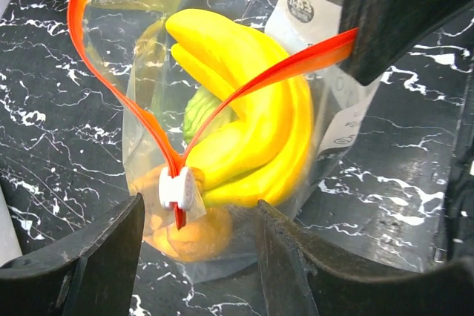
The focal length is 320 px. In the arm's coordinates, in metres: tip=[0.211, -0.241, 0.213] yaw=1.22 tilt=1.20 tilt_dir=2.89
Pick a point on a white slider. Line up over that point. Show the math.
White slider: pixel (175, 187)
Spot straight below the gripper: (196, 208)
Offset right in the image ≈ -0.007 m
Offset up in the image ≈ 0.007 m
Image right, in the arm's axes = (cos(yaw), sin(yaw)) = (cos(1.22), sin(1.22)) = (0.344, 0.939)
Image up, in the arm's axes = (-sin(yaw), cos(yaw)) = (-0.939, 0.344)
Move = offset right × image right + offset up × image up = -0.007 × (0.344, 0.939) + 0.007 × (-0.939, 0.344) = (-0.009, -0.004) m
Target = tip + move = (0.211, -0.241) + (-0.009, -0.004) = (0.202, -0.245) m
Distance to move = √((-0.009)² + (-0.004)²) = 0.010 m
Already lined up (within 0.02 m)? 0.010 < 0.02, so yes
